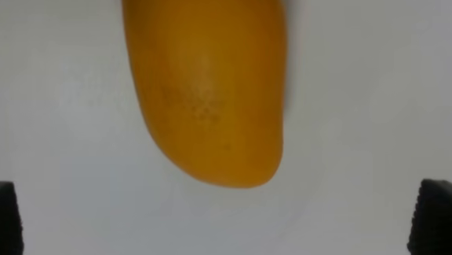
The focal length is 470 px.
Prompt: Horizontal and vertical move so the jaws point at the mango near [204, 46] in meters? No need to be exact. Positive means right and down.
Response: (-0.01, -0.03)

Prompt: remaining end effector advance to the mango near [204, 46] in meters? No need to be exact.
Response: 0.06

